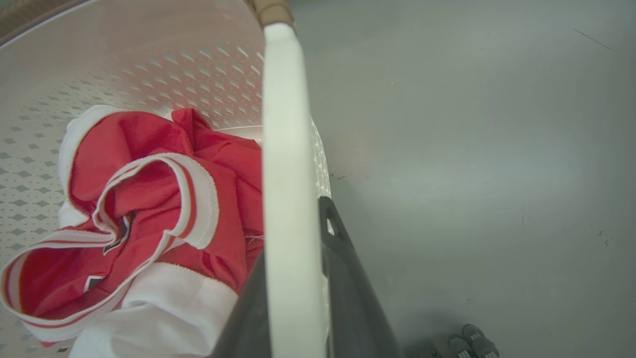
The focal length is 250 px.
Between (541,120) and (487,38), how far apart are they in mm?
134

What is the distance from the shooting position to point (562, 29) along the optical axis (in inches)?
11.98

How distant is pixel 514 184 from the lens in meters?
0.292

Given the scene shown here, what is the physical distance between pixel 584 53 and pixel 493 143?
171 mm

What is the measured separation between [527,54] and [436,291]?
33.3 centimetres

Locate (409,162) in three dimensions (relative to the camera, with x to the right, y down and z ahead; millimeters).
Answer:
(114, -45, 308)

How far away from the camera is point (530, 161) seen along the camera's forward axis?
0.967 feet

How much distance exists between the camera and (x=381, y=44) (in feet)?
1.084

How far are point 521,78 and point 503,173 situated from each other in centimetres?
13.4

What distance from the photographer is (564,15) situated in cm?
30.4

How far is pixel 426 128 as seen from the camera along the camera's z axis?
1.031ft

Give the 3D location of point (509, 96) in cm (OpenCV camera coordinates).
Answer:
(24.9, -13.4, 31.4)

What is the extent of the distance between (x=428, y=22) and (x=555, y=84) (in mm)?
186

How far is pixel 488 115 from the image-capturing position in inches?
12.28

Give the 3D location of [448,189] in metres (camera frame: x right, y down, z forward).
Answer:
(0.160, -0.011, 0.301)

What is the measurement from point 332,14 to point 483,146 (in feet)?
0.892

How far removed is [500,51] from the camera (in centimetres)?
32.3

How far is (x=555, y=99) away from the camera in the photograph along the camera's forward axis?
30.0 cm
